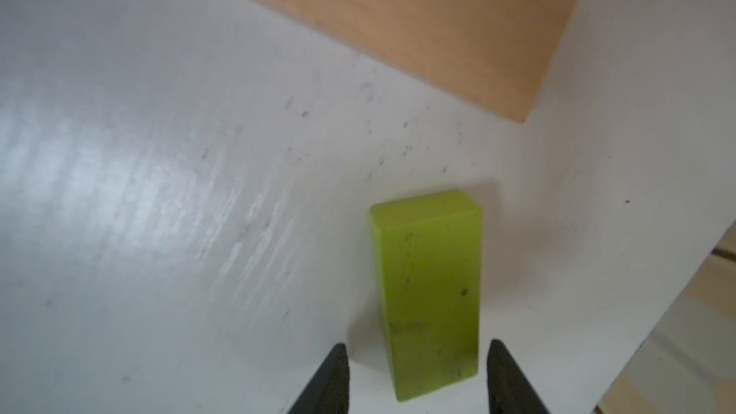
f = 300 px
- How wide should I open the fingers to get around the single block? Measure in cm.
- ~3 centimeters
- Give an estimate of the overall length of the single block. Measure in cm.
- ~6 centimeters
